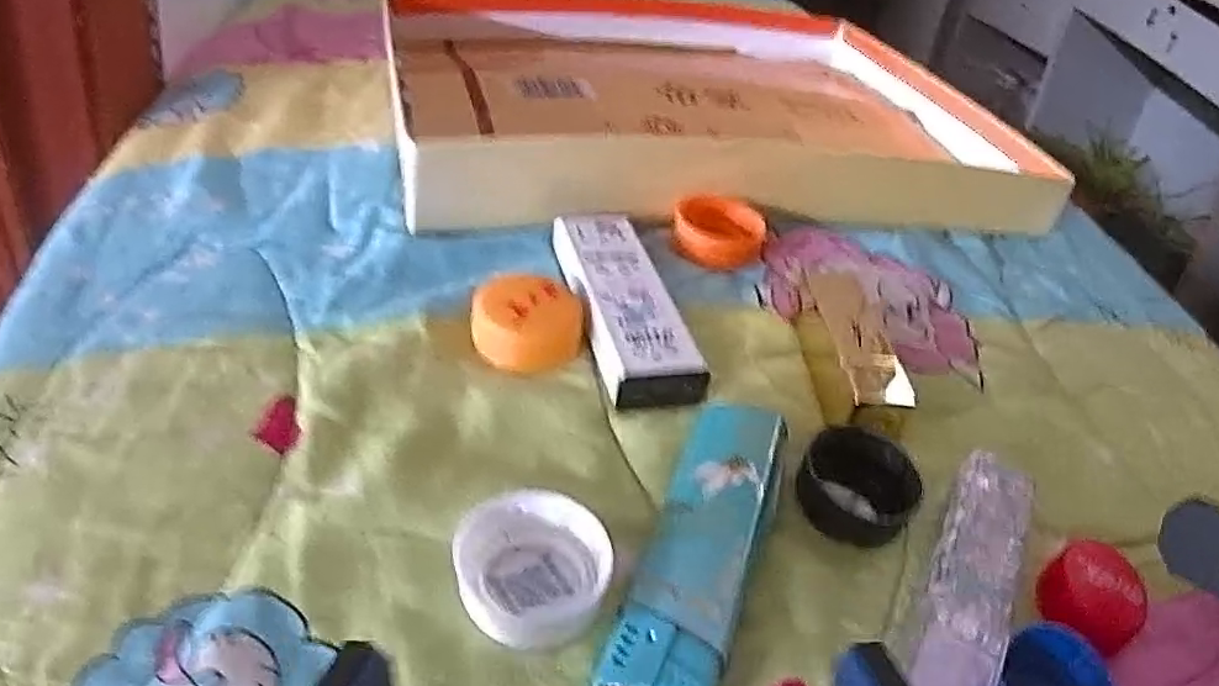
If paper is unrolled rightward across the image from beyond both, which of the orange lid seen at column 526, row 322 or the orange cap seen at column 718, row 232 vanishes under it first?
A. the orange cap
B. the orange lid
B.
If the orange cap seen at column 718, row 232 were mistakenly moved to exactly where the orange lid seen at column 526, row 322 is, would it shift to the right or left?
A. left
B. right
A.
